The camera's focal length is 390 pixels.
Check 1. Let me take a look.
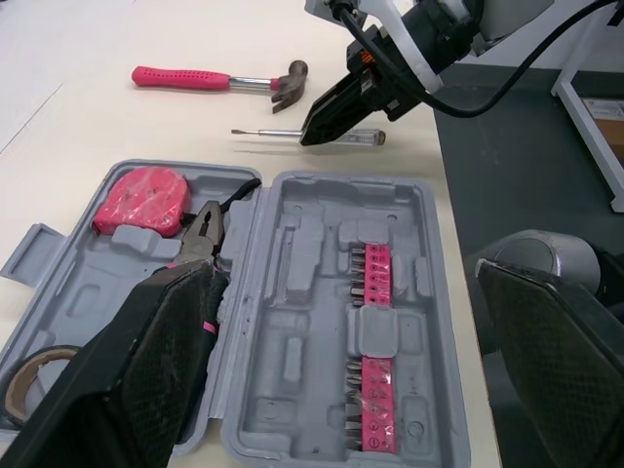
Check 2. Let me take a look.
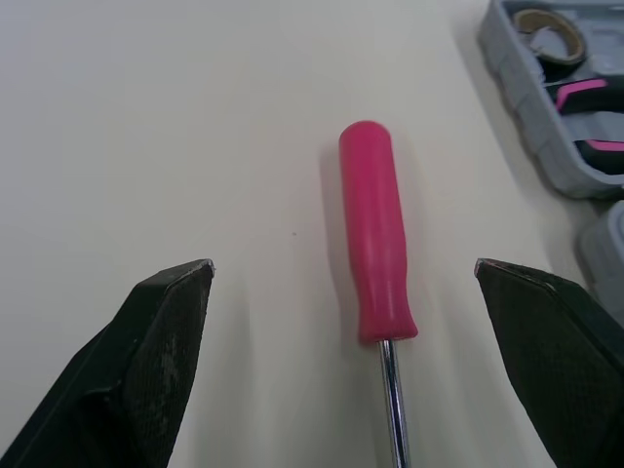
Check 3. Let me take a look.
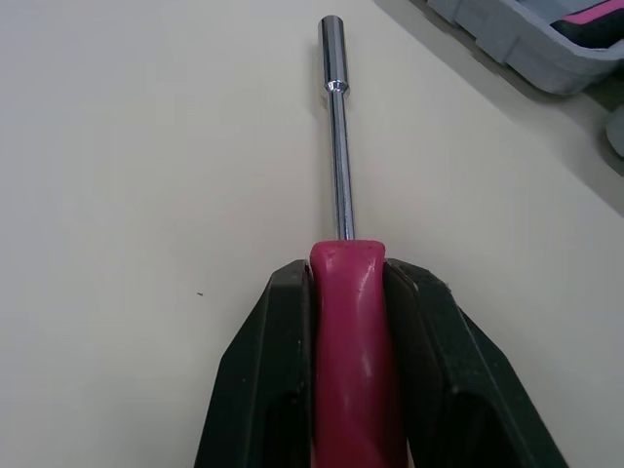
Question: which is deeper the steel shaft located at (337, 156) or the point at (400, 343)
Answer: steel shaft located at (337, 156)

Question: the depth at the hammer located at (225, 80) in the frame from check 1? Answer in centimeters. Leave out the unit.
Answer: 38.2

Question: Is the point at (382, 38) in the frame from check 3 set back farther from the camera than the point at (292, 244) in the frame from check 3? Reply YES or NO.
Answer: YES

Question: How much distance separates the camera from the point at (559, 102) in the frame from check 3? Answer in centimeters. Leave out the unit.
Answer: 12.9

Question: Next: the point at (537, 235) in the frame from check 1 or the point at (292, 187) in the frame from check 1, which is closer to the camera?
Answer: point at (292, 187) in the frame from check 1

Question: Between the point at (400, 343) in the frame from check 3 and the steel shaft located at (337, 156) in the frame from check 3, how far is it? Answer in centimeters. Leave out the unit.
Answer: 5.6

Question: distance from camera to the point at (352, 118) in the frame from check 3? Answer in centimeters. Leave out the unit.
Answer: 12.0

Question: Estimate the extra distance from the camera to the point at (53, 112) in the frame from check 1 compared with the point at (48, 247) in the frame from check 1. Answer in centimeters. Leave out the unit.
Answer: 13.0

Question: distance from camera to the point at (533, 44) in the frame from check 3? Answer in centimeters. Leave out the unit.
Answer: 11.8

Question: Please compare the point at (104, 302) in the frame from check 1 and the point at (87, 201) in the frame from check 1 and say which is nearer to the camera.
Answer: point at (104, 302) in the frame from check 1

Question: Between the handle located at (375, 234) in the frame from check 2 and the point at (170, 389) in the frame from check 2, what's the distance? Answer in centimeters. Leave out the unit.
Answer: 8.4

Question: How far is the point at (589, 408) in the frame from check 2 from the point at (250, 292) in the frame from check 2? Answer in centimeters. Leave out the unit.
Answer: 10.0

